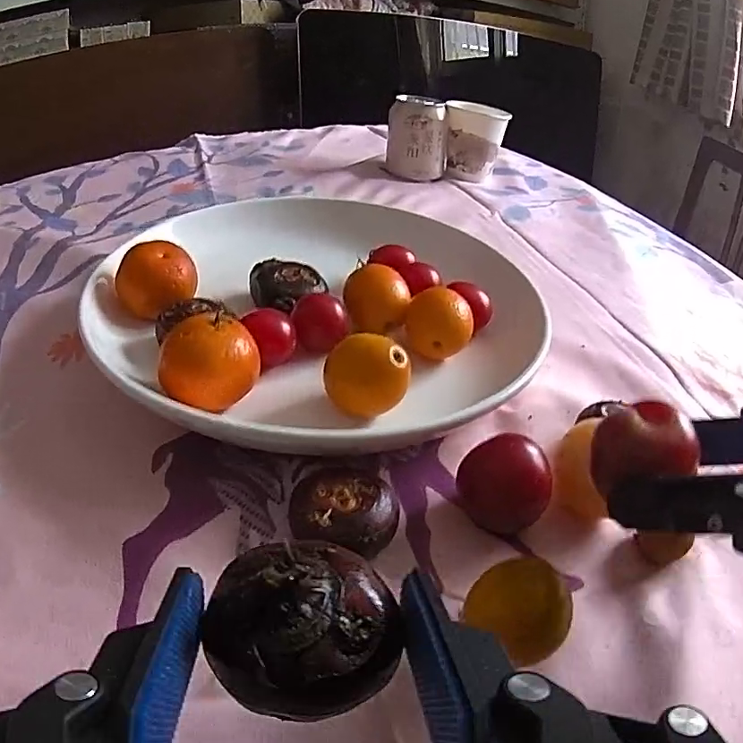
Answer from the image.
Pushed sideways the long way to the frame's border, which border does the plate located at [216, 247] hit, left or right?
Right
Going by the picture, should the red fruit located at [504, 477] be shifted left or right to make it less off-centre?
Left
Which direction, left or right, is a sideways-moving arm going if it passes over the red fruit located at [504, 477] before the orange fruit located at [364, 372]?
Left
